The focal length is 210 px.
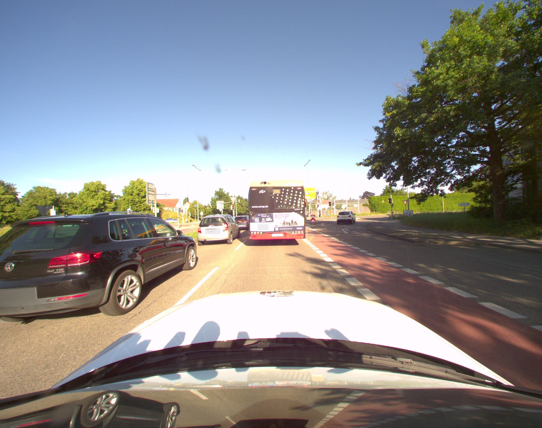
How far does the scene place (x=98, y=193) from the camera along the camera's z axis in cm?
5652

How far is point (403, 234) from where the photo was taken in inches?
468

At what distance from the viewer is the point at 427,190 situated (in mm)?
15774

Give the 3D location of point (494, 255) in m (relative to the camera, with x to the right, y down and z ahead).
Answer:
(7.32, 1.33, 6.65)

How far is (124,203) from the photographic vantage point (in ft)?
180

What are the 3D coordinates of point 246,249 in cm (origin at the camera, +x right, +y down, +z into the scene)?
(-104, 151, 898)

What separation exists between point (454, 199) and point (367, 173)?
74.2 m

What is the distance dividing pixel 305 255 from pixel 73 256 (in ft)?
20.0

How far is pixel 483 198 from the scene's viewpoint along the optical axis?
45.3 ft

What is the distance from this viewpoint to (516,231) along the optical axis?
9.63 meters

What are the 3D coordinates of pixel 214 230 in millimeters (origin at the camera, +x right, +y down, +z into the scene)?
(-2900, 848, 10661)

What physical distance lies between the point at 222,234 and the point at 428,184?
1539 centimetres

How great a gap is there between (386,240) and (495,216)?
6.60 metres

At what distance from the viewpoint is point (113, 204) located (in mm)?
58441

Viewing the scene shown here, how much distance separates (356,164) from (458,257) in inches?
344

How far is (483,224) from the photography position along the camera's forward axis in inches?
443

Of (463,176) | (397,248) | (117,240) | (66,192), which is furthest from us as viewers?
(66,192)

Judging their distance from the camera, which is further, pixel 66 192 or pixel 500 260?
pixel 66 192

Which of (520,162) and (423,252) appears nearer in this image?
(423,252)

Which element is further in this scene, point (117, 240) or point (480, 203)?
point (480, 203)

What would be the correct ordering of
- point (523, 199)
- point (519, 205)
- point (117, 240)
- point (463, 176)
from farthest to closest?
1. point (463, 176)
2. point (519, 205)
3. point (523, 199)
4. point (117, 240)

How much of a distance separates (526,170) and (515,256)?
13617 mm

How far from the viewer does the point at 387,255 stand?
7.15m
